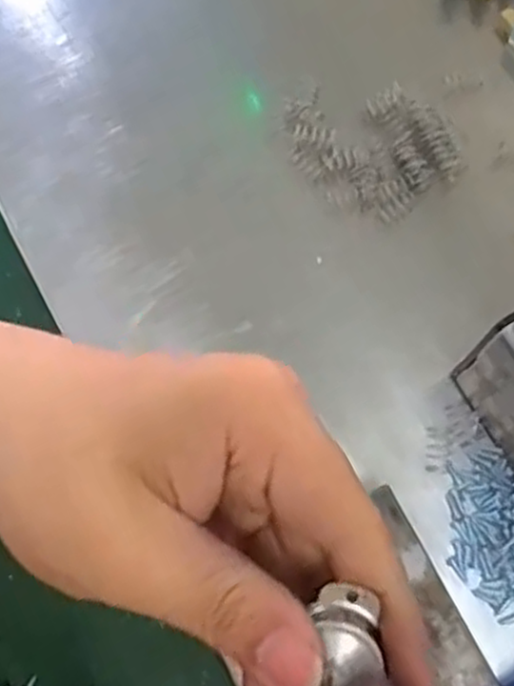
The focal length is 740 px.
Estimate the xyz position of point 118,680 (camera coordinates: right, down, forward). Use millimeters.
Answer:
(-52, 128, 301)

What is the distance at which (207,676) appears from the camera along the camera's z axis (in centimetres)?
29.6

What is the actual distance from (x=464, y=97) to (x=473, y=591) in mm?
214

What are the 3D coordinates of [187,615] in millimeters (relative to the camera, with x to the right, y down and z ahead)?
(-16, 64, 185)

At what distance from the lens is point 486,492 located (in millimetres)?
282

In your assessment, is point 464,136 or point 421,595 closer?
point 421,595

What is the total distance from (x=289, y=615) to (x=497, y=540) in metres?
0.127

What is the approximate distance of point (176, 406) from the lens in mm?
189

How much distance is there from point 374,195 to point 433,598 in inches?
6.36

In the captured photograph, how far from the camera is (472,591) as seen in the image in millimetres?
275

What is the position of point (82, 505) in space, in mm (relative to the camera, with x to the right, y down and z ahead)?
(-42, 39, 189)

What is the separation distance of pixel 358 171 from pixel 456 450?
0.125 meters

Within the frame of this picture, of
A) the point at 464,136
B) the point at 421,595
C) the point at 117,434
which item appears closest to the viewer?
the point at 117,434

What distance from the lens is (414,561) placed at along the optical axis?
10.00 inches

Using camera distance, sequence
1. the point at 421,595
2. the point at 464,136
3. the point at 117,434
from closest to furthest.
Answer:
1. the point at 117,434
2. the point at 421,595
3. the point at 464,136

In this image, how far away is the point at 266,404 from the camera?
18.6 cm

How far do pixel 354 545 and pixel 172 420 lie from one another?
53 millimetres

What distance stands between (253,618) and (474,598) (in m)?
0.127

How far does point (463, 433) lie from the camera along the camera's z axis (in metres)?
0.291

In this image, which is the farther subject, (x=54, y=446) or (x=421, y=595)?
(x=421, y=595)

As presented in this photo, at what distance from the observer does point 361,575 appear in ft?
0.597

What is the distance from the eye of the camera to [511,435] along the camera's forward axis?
257mm
